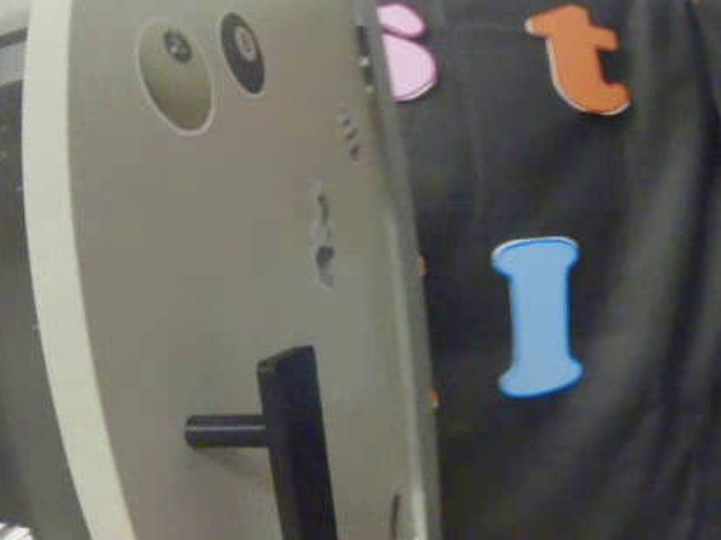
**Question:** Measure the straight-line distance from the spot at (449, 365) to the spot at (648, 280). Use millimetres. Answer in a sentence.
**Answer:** The actual distance between the spot at (449, 365) and the spot at (648, 280) is close to 393 mm.

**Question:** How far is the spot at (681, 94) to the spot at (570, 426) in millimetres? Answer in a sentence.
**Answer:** A straight line from the spot at (681, 94) to the spot at (570, 426) would be 753 mm long.

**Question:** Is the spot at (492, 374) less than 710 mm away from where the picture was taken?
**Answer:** No.

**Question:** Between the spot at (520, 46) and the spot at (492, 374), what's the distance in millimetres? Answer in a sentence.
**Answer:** The distance of the spot at (520, 46) from the spot at (492, 374) is about 663 mm.

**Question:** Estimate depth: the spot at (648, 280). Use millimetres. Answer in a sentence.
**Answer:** Looking through the camera, the spot at (648, 280) is about 898 mm away.

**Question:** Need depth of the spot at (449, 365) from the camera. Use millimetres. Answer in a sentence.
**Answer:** The distance between the lens and the spot at (449, 365) is 889 mm.

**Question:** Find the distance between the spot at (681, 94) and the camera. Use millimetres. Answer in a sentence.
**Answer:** By my estimate, the spot at (681, 94) is 922 mm from the camera.

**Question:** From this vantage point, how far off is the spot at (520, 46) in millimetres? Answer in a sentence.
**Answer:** The depth at the spot at (520, 46) is 917 mm.

